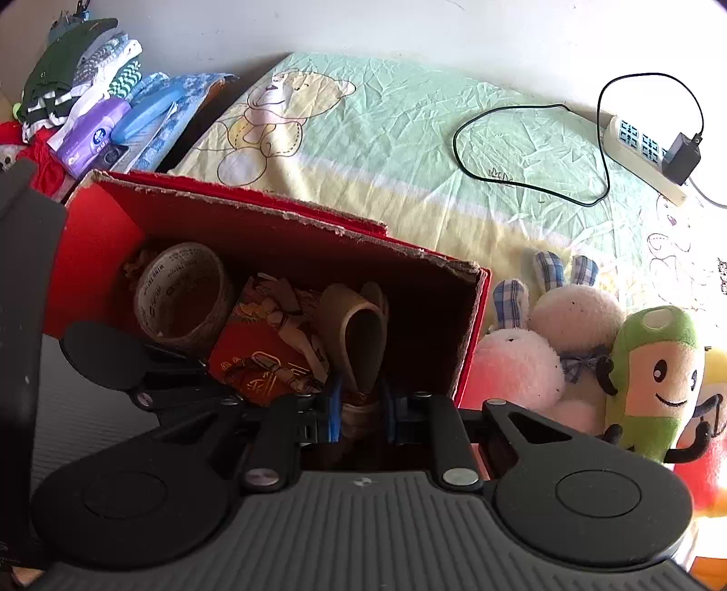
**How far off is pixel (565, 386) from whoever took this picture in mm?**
185 mm.

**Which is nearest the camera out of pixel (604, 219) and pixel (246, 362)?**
Pixel (246, 362).

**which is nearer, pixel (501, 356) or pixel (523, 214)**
Pixel (501, 356).

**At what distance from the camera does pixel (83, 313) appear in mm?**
190 mm.

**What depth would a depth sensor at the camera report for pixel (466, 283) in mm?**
142 mm.

